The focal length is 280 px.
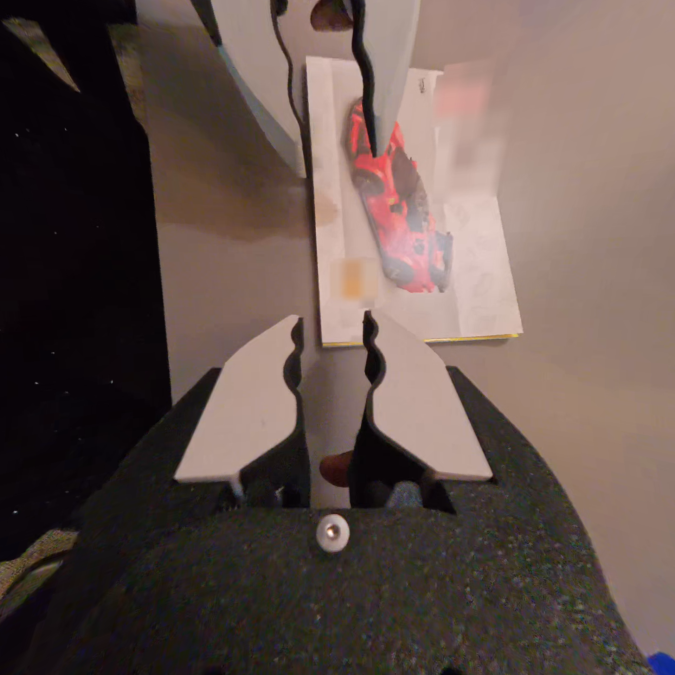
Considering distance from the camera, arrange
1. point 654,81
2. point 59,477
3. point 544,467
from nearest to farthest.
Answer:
point 544,467 < point 59,477 < point 654,81

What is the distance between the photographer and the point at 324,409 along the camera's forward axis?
0.534 feet

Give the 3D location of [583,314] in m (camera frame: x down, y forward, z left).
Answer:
(-0.017, 0.201, -0.174)

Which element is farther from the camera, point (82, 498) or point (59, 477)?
point (82, 498)

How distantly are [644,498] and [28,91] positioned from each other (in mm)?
443

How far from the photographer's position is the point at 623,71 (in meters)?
0.243

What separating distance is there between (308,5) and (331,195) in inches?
5.79

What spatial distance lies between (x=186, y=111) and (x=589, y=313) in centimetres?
30.0

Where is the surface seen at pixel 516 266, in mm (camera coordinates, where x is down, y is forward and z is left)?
(-49, 197, -125)

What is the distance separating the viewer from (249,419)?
0.247ft

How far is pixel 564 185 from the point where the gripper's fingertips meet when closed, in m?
0.215

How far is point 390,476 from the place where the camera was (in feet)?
0.234

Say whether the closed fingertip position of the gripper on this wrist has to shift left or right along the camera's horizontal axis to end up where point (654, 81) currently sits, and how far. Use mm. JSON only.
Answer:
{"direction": "right", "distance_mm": 278}

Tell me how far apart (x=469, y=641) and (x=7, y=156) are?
251 millimetres

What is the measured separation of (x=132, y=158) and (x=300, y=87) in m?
0.117

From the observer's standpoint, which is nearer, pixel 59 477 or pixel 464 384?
pixel 464 384

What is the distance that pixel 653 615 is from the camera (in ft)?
0.579

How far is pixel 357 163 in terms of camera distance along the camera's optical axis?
0.187m

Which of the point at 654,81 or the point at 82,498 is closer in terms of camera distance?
the point at 82,498

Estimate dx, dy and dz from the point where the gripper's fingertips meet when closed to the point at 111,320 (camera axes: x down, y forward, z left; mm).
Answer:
(0, 21, 131)

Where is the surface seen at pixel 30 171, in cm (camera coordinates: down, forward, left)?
(-8.7, 14.9, 16.1)

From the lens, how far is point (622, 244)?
0.216 meters

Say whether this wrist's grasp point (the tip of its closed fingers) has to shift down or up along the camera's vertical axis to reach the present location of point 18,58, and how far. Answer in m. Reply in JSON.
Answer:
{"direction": "up", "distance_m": 0.143}

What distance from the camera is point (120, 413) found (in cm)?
18.8

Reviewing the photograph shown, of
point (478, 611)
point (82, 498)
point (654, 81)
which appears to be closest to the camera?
point (478, 611)

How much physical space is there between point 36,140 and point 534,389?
1.064 ft

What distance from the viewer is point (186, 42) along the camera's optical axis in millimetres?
181
